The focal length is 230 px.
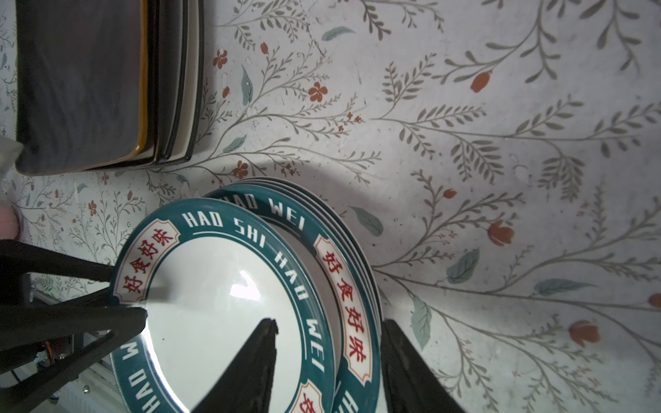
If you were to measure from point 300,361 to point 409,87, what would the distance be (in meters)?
0.18

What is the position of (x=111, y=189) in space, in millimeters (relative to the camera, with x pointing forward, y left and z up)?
(278, 260, 13)

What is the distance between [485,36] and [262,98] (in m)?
0.15

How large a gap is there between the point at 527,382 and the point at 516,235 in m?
0.07

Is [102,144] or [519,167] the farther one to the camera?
[102,144]

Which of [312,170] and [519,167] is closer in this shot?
[519,167]

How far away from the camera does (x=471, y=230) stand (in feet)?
0.44

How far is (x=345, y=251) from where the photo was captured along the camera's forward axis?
12.7 cm

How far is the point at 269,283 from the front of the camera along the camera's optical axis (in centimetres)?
15.3

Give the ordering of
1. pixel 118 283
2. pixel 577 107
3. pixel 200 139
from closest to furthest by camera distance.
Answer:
1. pixel 577 107
2. pixel 118 283
3. pixel 200 139

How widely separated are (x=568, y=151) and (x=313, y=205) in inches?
5.34

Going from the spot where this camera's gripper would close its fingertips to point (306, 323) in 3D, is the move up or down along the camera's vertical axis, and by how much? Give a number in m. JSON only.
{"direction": "down", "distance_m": 0.019}

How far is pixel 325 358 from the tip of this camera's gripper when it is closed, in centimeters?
5.0

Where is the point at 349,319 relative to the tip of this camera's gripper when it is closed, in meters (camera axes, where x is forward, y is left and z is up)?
(0.039, -0.014, -0.014)

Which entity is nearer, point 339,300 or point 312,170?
point 339,300

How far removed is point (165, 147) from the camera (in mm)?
174

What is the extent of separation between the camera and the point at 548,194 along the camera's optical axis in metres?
0.12

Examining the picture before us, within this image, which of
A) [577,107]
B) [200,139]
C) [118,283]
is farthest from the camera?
[200,139]

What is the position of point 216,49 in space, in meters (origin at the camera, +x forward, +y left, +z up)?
(0.206, 0.099, 0.127)

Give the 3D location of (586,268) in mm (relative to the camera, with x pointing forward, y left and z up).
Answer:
(115, -129, -32)

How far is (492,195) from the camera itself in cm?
13.0

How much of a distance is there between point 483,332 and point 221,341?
0.575 ft

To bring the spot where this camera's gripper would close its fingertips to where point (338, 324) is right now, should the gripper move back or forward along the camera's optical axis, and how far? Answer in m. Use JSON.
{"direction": "forward", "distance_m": 0.044}

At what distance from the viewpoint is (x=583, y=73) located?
114 mm

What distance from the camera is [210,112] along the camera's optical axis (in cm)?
21.0

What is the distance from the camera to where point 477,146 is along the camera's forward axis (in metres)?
0.13

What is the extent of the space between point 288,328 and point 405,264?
85 mm
